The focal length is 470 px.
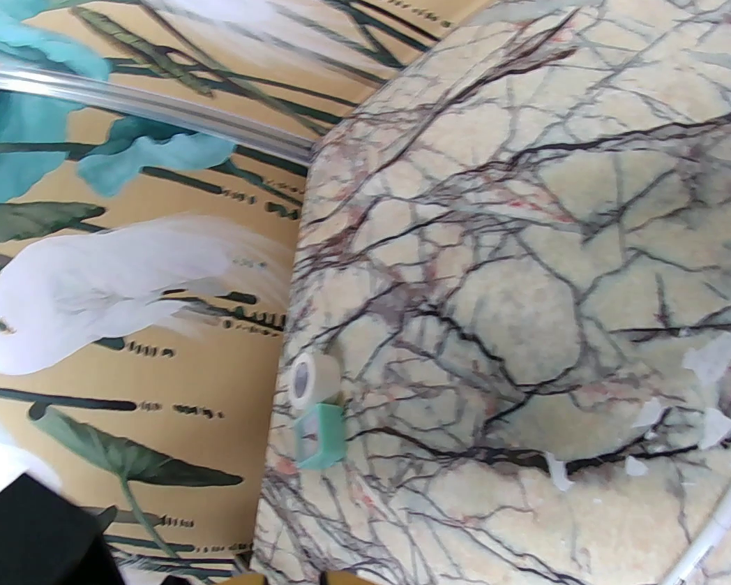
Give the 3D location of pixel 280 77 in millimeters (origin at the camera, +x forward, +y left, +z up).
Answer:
(636, 116, 320)

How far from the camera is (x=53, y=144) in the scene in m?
0.607

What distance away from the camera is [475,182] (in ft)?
1.300

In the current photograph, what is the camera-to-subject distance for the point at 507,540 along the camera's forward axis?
0.900 ft

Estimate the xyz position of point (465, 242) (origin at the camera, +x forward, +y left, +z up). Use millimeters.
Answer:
(392, -85, 43)

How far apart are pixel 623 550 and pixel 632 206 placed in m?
0.203

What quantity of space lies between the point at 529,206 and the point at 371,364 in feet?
0.754

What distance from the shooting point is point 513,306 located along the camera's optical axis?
33.1cm

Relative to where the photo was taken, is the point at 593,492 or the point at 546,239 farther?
the point at 546,239

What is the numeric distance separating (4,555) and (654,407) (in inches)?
11.25

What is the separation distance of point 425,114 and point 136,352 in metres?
0.526

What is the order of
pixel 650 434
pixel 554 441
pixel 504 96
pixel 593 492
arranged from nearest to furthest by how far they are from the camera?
pixel 650 434
pixel 593 492
pixel 554 441
pixel 504 96

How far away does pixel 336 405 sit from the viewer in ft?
1.673

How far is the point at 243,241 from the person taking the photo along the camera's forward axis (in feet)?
2.496

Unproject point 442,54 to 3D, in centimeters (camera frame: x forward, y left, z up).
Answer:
(47.9, -9.6, 27.0)

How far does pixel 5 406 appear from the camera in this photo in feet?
1.722

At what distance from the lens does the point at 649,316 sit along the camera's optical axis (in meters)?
0.233

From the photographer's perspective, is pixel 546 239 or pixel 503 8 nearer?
pixel 546 239

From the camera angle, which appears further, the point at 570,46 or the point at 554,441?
the point at 570,46

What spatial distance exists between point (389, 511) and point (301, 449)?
147 mm

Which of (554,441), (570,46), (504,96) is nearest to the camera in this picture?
(554,441)

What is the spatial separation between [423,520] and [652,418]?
0.211 meters

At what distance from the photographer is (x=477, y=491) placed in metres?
0.312
